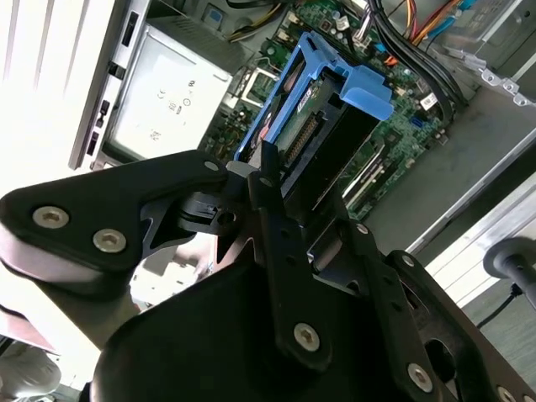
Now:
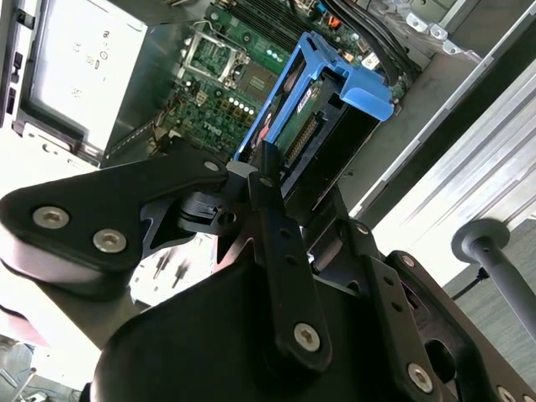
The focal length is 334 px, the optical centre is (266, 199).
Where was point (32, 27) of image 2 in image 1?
[122, 77]
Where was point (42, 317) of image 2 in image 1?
on the gripper
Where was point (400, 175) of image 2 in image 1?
[463, 212]
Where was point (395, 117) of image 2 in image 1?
[442, 147]
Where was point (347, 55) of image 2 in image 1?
[398, 89]
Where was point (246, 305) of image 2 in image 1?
on the gripper
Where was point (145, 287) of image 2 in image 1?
hidden
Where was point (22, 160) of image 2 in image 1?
hidden
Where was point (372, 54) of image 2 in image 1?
[431, 94]
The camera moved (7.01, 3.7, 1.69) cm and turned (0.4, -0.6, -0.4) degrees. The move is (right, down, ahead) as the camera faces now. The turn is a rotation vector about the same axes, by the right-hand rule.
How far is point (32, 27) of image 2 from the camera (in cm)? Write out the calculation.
Match in image 1: (122, 77)
Lens distortion: small
Without the rotation = (122, 77) rotated by (-0.4, 0.6, 0.4) degrees = (127, 79)
Disparity in x = 127 - 32 = 95 px
Pixels from centre = 127 - 266 = -139 px
Depth = (focal length * move right - pixels from centre * move ahead) / disparity = (334 * 7.01 - (-139) * 1.69) / 95 = (2341.34 - (-234.91)) / 95 = 2576.25 / 95 = 27.1 cm
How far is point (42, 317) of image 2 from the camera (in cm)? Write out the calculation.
Match in image 1: it moves with the camera, so can't triangulate
Depth by eye: about 6.8 cm
